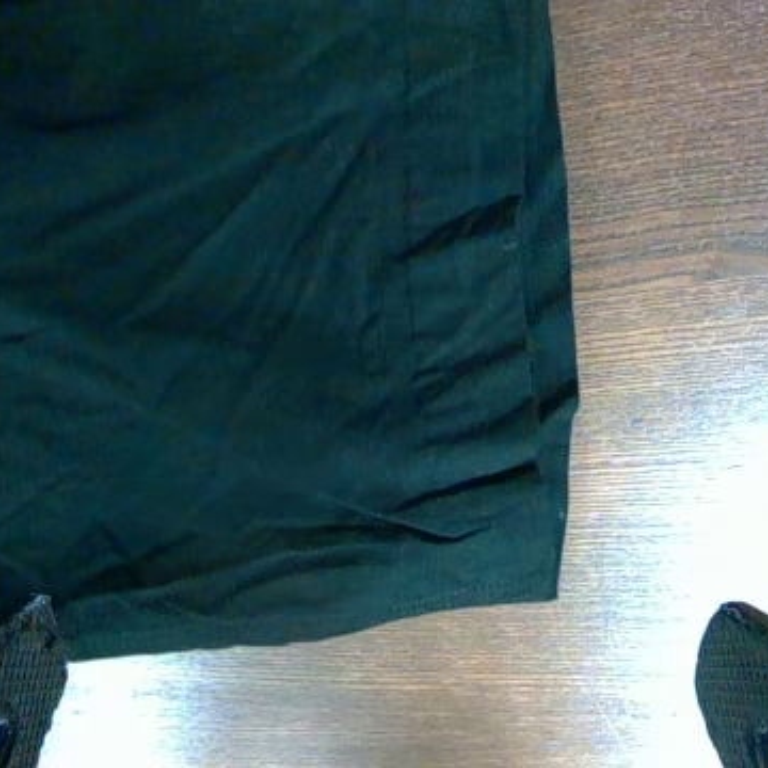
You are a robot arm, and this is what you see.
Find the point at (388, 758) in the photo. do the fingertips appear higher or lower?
higher
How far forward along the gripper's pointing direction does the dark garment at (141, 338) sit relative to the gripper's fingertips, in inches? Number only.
8.9
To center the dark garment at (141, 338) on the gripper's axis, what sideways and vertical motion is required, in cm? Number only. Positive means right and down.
[-11.1, 4.3]
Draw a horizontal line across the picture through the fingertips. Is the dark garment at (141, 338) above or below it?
above
